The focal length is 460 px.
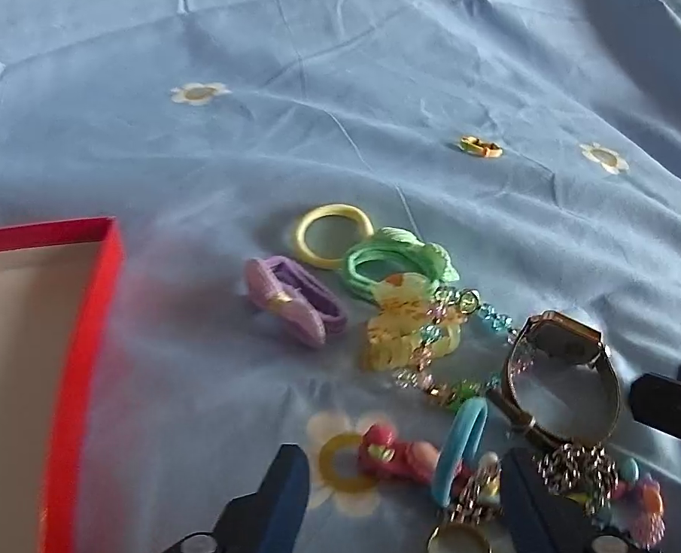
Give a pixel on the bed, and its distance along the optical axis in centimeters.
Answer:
[274,33], 38.7 centimeters

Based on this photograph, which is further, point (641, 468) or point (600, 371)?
point (600, 371)

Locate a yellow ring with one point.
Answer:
(333, 232)

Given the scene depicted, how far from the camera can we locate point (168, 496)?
0.15 metres

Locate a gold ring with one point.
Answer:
(460, 551)

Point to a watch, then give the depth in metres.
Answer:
[565, 384], 0.185 metres

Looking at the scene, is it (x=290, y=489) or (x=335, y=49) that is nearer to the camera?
(x=290, y=489)

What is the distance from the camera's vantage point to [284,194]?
250 millimetres

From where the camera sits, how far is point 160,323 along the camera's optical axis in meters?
0.20

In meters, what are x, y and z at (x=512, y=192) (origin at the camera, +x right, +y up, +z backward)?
(0.105, 0.054, -0.272)

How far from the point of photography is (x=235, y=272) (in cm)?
22.5

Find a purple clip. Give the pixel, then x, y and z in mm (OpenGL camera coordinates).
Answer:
(294, 300), at (-19, -10, -190)

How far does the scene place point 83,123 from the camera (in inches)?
12.43

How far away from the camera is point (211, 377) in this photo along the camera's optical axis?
0.18 metres

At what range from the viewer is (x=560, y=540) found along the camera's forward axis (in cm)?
6.8

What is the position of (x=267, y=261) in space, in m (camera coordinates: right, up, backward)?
(-0.033, 0.007, -0.208)

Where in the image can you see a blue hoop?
(461, 447)

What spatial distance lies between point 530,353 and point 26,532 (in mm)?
230

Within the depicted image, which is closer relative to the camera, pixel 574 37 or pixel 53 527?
pixel 53 527

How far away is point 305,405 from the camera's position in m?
0.18

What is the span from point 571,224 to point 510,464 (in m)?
0.20

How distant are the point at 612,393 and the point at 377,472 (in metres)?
0.11

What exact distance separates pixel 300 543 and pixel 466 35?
0.47m
